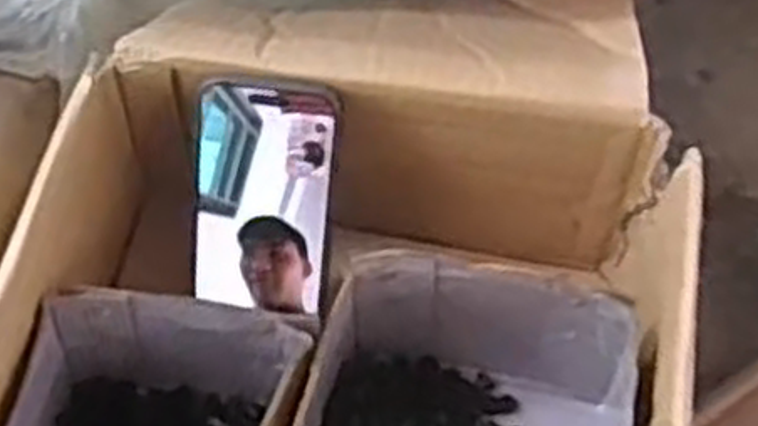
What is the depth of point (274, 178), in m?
0.62
